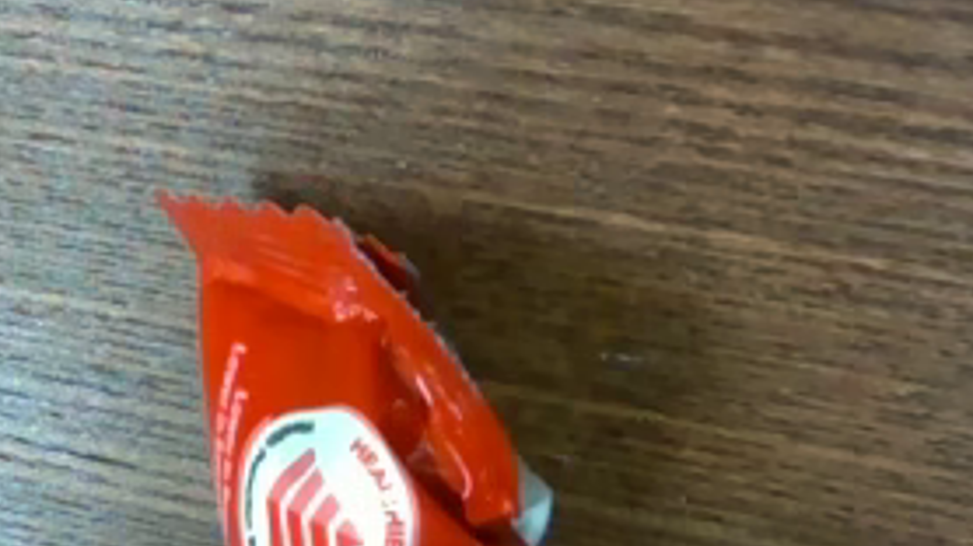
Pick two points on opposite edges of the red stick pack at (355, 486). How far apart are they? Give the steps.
True size ≈ 2.0 cm
Opposite edges: (223, 510), (516, 457)
Apparent size = √((516 - 223)² + (510 - 457)²) = 298 px
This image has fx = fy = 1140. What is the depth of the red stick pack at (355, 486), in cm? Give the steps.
Distance from the camera = focal length × true size / apparent size = 1140 × 2.0 / 298 = 7.7 cm
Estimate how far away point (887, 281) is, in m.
0.078
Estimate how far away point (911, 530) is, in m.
0.083
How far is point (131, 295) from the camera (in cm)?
9.5
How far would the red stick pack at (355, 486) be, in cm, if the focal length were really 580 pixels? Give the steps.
Distance from the camera = focal length × true size / apparent size = 580 × 2.0 / 298 = 3.9 cm
